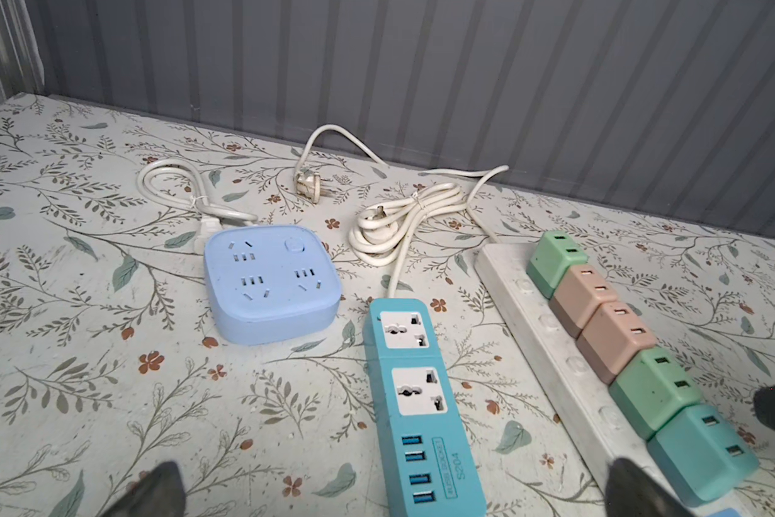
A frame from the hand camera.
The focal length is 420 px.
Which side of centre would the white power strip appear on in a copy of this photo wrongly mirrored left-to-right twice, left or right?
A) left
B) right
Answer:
B) right
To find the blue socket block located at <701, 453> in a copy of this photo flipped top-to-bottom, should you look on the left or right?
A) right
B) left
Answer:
A) right
